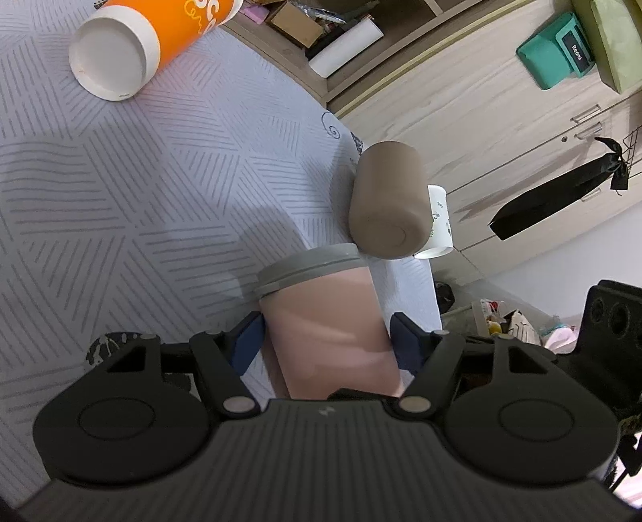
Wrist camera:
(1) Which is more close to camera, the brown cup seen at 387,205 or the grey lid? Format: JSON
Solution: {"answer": "grey lid"}
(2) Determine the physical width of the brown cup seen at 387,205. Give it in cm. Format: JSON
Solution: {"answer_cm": 6.8}
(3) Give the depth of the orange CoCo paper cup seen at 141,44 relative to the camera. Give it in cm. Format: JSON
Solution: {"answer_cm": 9.8}
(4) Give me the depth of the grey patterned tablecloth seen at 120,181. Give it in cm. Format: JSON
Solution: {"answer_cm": 12.3}
